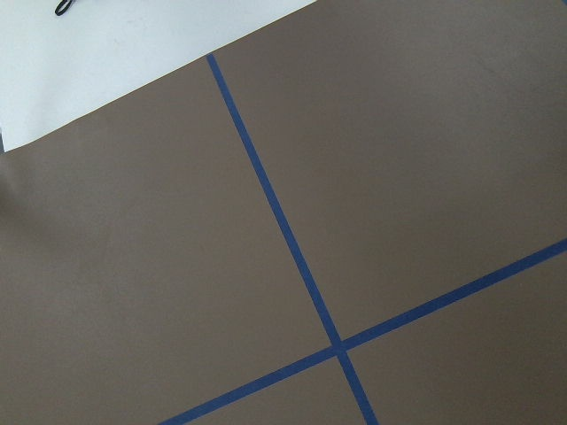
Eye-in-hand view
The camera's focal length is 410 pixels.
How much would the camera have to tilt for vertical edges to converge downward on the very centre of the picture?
22 deg
